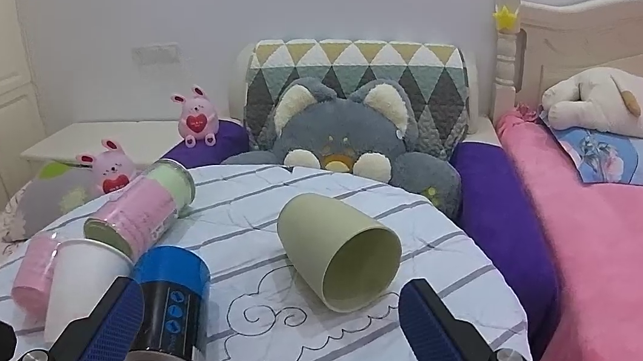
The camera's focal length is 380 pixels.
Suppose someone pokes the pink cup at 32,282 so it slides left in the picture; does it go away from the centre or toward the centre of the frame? Away from the centre.
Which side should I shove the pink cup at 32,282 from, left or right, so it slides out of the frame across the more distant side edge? Left.
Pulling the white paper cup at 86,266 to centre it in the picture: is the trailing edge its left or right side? Left.
